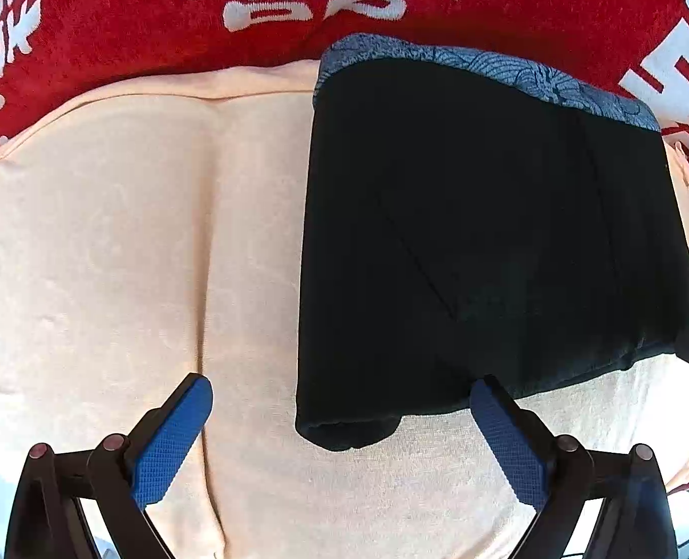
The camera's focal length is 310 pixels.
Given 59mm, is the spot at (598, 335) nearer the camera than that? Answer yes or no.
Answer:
no
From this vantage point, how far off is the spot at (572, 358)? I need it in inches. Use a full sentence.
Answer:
The estimated depth of the spot at (572, 358) from the camera is 4.7in.
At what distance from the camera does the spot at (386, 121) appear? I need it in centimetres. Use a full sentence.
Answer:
The spot at (386, 121) lies at roughly 12.8cm from the camera.
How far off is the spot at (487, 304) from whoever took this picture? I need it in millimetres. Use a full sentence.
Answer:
In camera coordinates, the spot at (487, 304) has a depth of 121mm.
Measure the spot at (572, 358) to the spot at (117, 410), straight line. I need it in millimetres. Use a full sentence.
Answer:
From the spot at (572, 358) to the spot at (117, 410) it is 294mm.
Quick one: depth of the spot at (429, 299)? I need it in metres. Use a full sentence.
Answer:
Measured from the camera, the spot at (429, 299) is 0.120m away.
